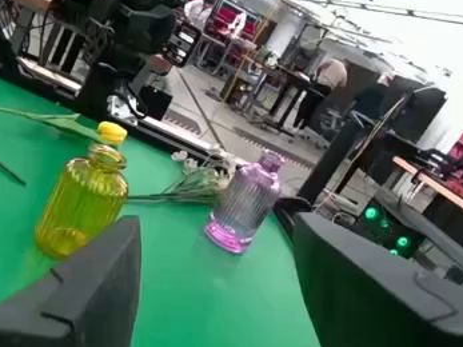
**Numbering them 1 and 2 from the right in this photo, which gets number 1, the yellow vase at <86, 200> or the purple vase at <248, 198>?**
the purple vase

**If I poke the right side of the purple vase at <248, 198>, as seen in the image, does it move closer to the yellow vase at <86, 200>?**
yes

